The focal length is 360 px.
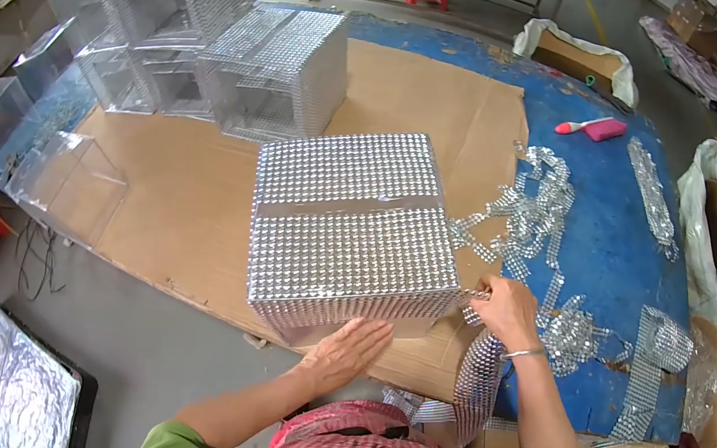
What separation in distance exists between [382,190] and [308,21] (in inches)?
19.26

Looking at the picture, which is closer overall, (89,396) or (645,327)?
(645,327)

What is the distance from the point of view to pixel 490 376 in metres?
0.506

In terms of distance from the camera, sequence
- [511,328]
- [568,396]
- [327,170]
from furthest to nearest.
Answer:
[568,396] → [327,170] → [511,328]

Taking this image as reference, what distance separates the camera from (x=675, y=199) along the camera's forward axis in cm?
83.9

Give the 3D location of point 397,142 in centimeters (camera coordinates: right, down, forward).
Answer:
(5.8, -12.3, 52.3)

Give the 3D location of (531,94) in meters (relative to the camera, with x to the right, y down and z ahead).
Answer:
(0.551, -0.433, 0.995)

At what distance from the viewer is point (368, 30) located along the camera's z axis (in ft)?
3.535

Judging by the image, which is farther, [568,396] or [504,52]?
[504,52]

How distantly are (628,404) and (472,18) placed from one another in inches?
96.98

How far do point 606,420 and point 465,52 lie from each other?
114.2cm

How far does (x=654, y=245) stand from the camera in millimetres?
724

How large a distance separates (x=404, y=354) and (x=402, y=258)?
26.2 centimetres

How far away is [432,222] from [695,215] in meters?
1.040

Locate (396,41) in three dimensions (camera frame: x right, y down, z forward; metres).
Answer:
(0.119, -0.610, 1.063)

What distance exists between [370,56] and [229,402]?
0.991 m

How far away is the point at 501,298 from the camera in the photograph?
1.326 feet

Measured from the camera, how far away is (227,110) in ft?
2.618

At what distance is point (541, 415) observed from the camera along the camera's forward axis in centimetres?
31.9

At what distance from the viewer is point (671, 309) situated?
632 mm

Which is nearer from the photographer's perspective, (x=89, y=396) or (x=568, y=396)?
(x=568, y=396)

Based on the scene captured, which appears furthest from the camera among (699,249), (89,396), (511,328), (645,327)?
(89,396)

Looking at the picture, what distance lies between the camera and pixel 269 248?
432mm
